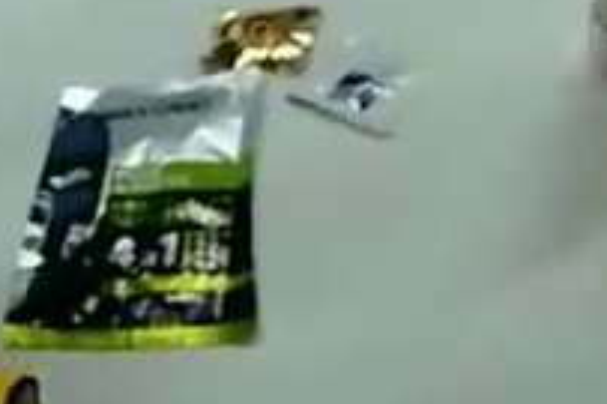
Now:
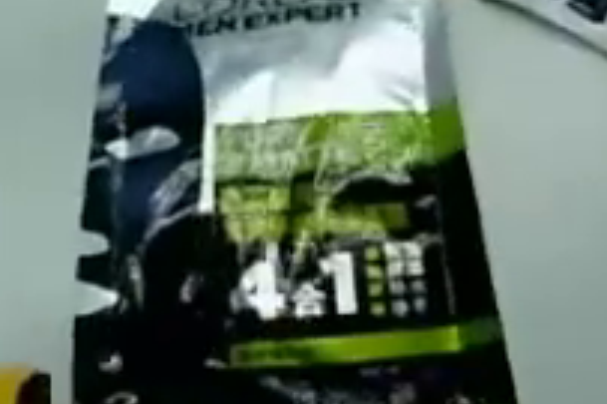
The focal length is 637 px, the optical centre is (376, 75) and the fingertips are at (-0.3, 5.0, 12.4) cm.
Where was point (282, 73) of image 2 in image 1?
[155, 141]
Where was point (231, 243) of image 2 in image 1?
[113, 230]
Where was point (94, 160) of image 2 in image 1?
[38, 193]
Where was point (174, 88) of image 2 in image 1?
[93, 150]
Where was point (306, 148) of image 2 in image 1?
[163, 182]
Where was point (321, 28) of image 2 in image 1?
[184, 116]
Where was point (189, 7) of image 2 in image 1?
[109, 104]
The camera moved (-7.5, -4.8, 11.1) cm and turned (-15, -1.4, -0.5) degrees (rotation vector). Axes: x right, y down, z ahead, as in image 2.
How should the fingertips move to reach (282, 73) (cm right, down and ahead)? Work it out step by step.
In image 1: (155, 141)
Lens distortion: too large to triangulate
Estimated depth ~ 19.9 cm
Right of the camera = (x - centre x) * depth / focal length = (282 - 376) * 19.9 / 637 = -2.9 cm
Down from the camera = (y - centre y) * depth / focal length = (73 - 75) * 19.9 / 637 = -0.1 cm
From the fingertips = (right, down, depth) - fingertips = (-2.9, -0.1, 19.9) - (-0.3, 5.0, 12.4) = (-2.6, -5.1, 7.5) cm
Would the fingertips close on that exact spot? no
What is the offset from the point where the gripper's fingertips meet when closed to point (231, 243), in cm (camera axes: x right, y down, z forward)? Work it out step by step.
In image 1: (113, 230)
Lens distortion: too large to triangulate
Estimated depth ~ 16.9 cm
Right of the camera ~ -4.0 cm
Down from the camera ~ 4.7 cm
From the fingertips = (right, down, depth) - fingertips = (-4.0, 4.7, 16.9) - (-0.3, 5.0, 12.4) = (-3.7, -0.3, 4.5) cm
Would the fingertips close on that exact spot? no
